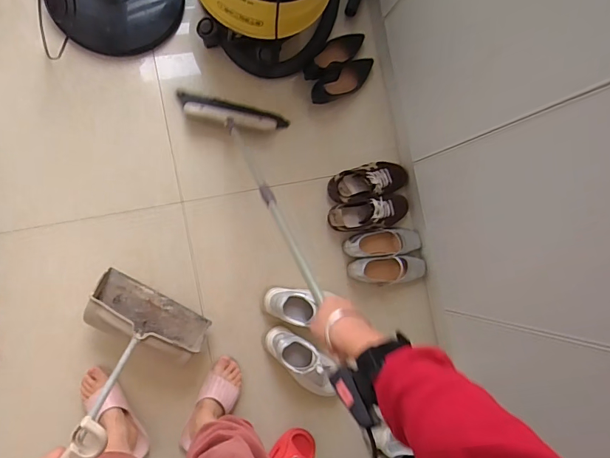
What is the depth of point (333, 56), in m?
1.230
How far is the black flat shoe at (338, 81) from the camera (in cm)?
124.4
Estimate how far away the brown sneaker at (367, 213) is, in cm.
122.9
